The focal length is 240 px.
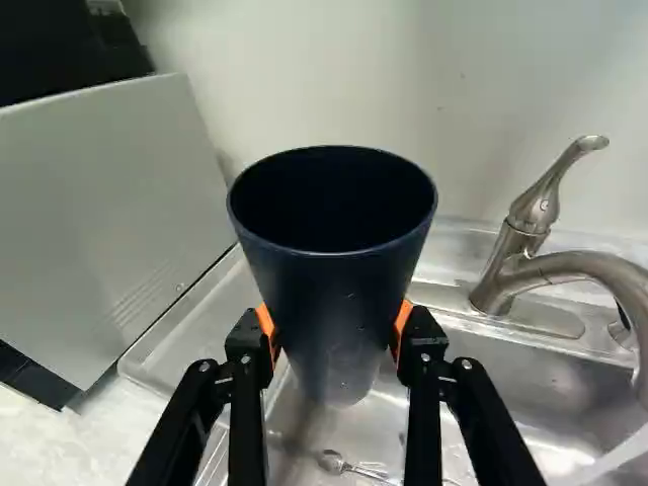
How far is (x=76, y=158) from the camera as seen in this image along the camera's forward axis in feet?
0.816

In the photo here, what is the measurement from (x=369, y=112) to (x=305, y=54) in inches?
4.74

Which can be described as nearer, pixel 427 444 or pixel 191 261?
pixel 427 444

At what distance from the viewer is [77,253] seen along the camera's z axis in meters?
0.263

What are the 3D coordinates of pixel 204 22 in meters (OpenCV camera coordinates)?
(-0.195, -0.348, 0.358)

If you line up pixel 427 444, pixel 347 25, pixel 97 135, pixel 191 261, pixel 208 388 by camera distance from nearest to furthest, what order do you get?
pixel 427 444
pixel 208 388
pixel 97 135
pixel 347 25
pixel 191 261

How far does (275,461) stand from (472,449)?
375mm

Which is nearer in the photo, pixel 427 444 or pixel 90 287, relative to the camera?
pixel 427 444

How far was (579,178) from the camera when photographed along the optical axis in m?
0.327

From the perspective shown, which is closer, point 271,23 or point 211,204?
point 271,23

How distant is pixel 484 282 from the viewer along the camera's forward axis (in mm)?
347

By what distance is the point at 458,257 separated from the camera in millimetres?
434

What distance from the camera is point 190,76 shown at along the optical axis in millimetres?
417

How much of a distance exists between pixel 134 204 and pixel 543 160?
1.815 ft

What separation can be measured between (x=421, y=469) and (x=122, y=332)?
1.310 feet

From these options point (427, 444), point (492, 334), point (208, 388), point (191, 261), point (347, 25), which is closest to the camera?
point (427, 444)

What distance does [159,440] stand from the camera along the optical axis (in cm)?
8.7

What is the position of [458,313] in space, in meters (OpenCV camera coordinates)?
(0.192, 0.094, 0.369)

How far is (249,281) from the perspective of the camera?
1.577 feet

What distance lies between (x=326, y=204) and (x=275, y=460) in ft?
1.343

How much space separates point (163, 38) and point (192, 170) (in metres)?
0.231

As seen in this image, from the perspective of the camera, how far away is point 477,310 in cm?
36.4

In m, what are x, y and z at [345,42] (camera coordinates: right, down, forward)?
(0.018, -0.280, 0.319)
